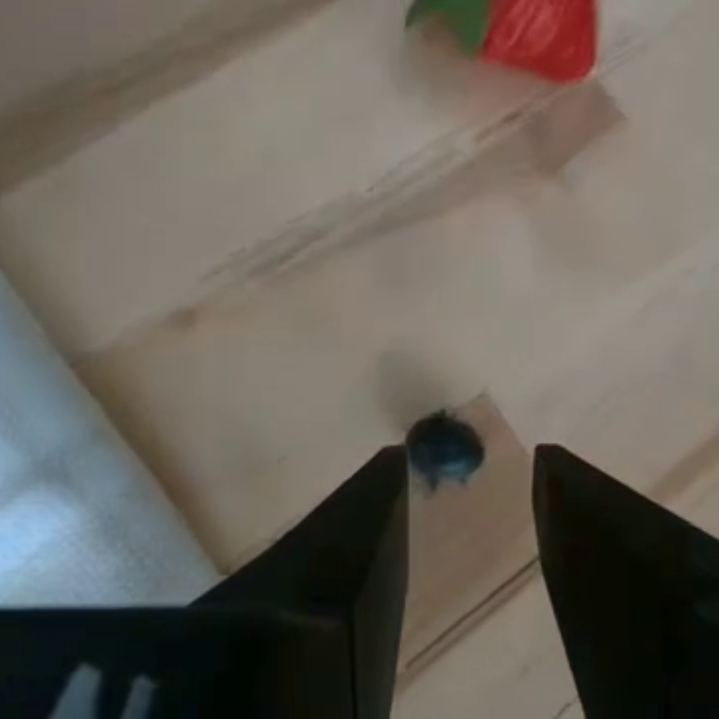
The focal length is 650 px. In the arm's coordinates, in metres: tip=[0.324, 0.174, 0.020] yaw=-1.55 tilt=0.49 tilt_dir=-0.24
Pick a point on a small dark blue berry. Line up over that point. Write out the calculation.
Small dark blue berry: at (446, 450)
Going straight down, the gripper lands at: (459, 465)
Error right in the image: about -0.003 m
Error up in the image: about 0.003 m
Image right, in the arm's axes = (cos(yaw), sin(yaw)) = (cos(-1.55), sin(-1.55)) = (0.021, -1.000)
Image up, in the arm's axes = (-sin(yaw), cos(yaw)) = (1.000, 0.021)
Move = error right * image right + error up * image up = -0.003 * (0.021, -1.000) + 0.003 * (1.000, 0.021) = (0.003, 0.003) m
New position = tip + move = (0.324, 0.174) + (0.003, 0.003) = (0.327, 0.177) m
Distance to move = sqrt(0.003^2 + 0.003^2) = 0.004 m
Lined up before moving (within 0.02 m)? 0.004 < 0.02, so yes
